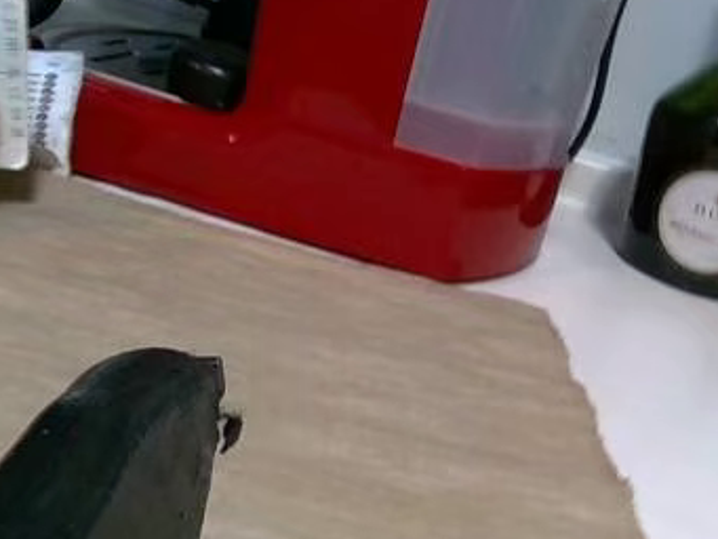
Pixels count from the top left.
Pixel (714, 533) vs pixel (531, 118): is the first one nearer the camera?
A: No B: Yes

B

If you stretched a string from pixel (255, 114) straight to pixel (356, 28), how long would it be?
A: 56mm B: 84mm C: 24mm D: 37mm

A

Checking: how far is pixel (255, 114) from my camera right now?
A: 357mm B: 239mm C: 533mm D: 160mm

A

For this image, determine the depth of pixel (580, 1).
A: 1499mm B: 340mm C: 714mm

B

